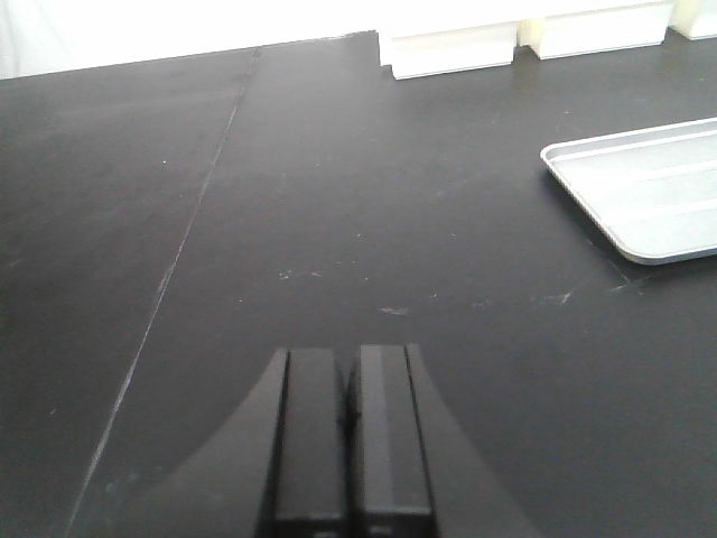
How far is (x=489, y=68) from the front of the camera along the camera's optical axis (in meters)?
0.597

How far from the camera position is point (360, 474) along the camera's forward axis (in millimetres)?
78

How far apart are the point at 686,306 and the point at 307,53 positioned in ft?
1.897

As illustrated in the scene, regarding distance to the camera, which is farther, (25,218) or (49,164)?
(49,164)

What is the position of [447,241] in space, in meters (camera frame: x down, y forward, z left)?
(-0.003, 0.361, -0.066)

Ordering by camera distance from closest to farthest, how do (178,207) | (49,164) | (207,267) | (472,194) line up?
(207,267) < (472,194) < (178,207) < (49,164)

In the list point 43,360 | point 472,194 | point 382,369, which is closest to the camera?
point 382,369

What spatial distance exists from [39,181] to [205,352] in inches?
12.57

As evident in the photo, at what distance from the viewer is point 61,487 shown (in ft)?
0.823

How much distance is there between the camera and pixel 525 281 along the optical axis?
32.0 centimetres

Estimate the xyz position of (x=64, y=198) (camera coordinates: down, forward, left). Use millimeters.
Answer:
(-41, 483, 246)

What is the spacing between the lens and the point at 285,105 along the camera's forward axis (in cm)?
59.7

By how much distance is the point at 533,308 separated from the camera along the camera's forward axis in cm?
30.2

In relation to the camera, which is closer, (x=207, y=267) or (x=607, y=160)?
(x=207, y=267)

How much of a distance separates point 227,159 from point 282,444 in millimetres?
447

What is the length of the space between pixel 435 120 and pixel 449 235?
0.610 ft

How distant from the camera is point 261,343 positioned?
1.012 feet

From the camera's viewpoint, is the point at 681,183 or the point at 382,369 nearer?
the point at 382,369

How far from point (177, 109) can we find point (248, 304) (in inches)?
14.71

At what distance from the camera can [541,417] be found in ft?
0.817

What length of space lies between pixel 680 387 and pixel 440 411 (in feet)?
0.699

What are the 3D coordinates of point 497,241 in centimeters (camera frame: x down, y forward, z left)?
(-0.3, 35.4, -9.6)

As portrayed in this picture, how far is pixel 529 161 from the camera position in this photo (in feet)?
1.406
